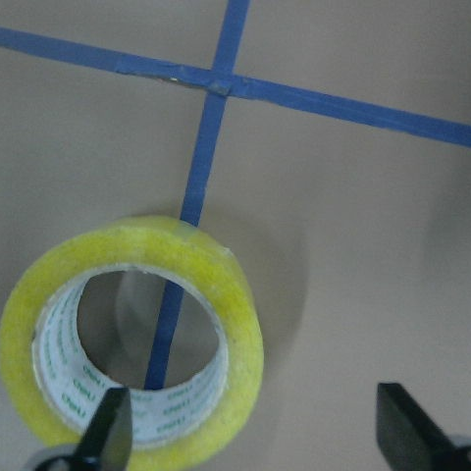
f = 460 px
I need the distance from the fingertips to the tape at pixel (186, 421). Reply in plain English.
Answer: About 50 millimetres from the tape at pixel (186, 421).
